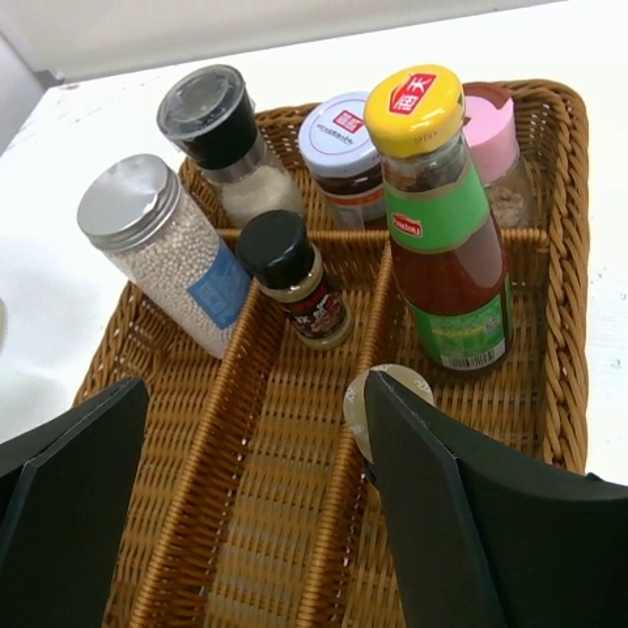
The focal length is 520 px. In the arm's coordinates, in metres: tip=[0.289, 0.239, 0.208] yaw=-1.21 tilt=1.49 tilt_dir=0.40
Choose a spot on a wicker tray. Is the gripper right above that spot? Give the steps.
Wicker tray: at (257, 526)
Spot straight below the gripper: (386, 522)
Error right in the image ≈ -0.077 m
Error up in the image ≈ 0.005 m
Image right, in the arm's axes = (cos(yaw), sin(yaw)) = (cos(-1.21), sin(-1.21)) = (0.353, -0.936)
Image up, in the arm's axes = (-sin(yaw), cos(yaw)) = (0.936, 0.353)
Move = error right × image right + error up × image up = -0.077 × (0.353, -0.936) + 0.005 × (0.936, 0.353) = (-0.023, 0.074) m
New position = tip + move = (0.289, 0.239) + (-0.023, 0.074) = (0.266, 0.313) m
Distance to move = √((-0.023)² + 0.074²) = 0.077 m
Lined up (within 0.02 m)? 0.077 ≥ 0.02, so no
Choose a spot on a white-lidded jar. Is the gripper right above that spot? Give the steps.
White-lidded jar: at (140, 216)
Spot straight below the gripper: (386, 522)
Error right in the image ≈ -0.076 m
Error up in the image ≈ 0.122 m
Image right, in the arm's axes = (cos(yaw), sin(yaw)) = (cos(-1.21), sin(-1.21)) = (0.353, -0.936)
Image up, in the arm's axes = (-sin(yaw), cos(yaw)) = (0.936, 0.353)
Move = error right × image right + error up × image up = -0.076 × (0.353, -0.936) + 0.122 × (0.936, 0.353) = (0.087, 0.114) m
New position = tip + move = (0.289, 0.239) + (0.087, 0.114) = (0.376, 0.353) m
Distance to move = √(0.087² + 0.114²) = 0.143 m
Lined up (within 0.02 m)? 0.143 ≥ 0.02, so no
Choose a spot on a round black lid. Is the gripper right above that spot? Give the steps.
Round black lid: at (274, 245)
Spot straight below the gripper: (386, 522)
Error right in the image ≈ -0.020 m
Error up in the image ≈ 0.119 m
Image right, in the arm's axes = (cos(yaw), sin(yaw)) = (cos(-1.21), sin(-1.21)) = (0.353, -0.936)
Image up, in the arm's axes = (-sin(yaw), cos(yaw)) = (0.936, 0.353)
Move = error right × image right + error up × image up = -0.020 × (0.353, -0.936) + 0.119 × (0.936, 0.353) = (0.104, 0.061) m
New position = tip + move = (0.289, 0.239) + (0.104, 0.061) = (0.393, 0.300) m
Distance to move = √(0.104² + 0.061²) = 0.121 m
Lined up (within 0.02 m)? 0.121 ≥ 0.02, so no
